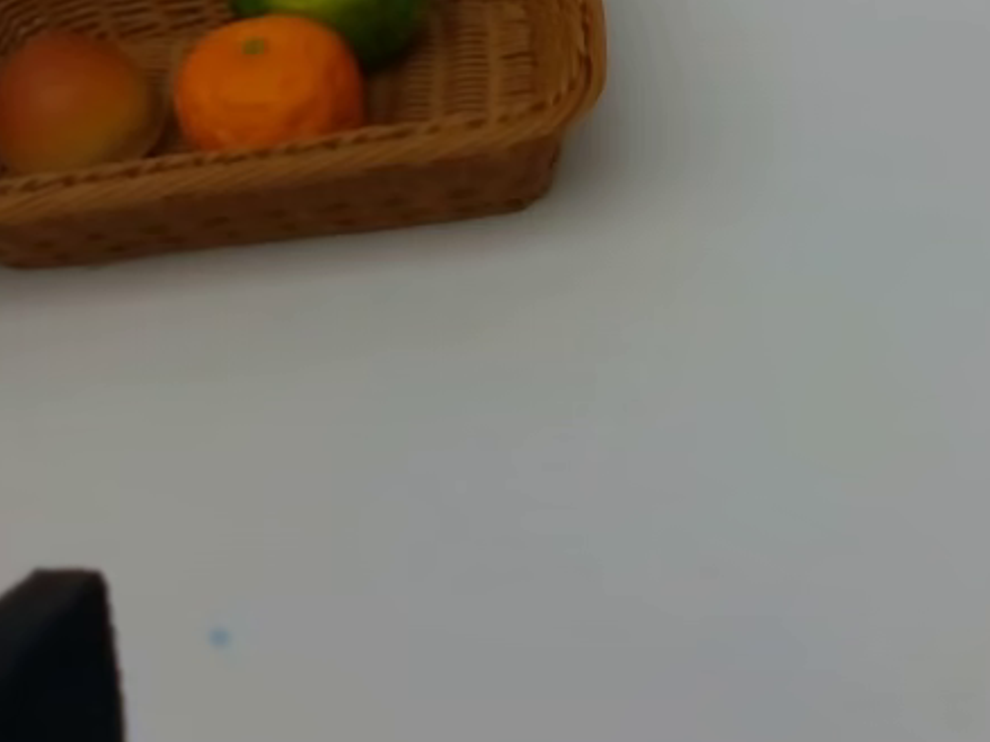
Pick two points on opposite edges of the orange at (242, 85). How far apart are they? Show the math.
Actual size ≈ 7.2 cm
Edges: (175, 97), (357, 65)
Size in the image = √((357 - 175)² + (97 - 65)²) = 185 px
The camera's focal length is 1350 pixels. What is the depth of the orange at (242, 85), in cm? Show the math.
Depth = focal length × actual size / size in the image = 1350 × 7.2 / 185 = 52.5 cm
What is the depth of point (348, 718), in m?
0.41
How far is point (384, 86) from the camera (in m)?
0.60
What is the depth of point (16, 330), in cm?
54.1
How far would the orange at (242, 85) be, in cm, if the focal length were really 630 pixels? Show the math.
Depth = focal length × actual size / size in the image = 630 × 7.2 / 185 = 24.5 cm
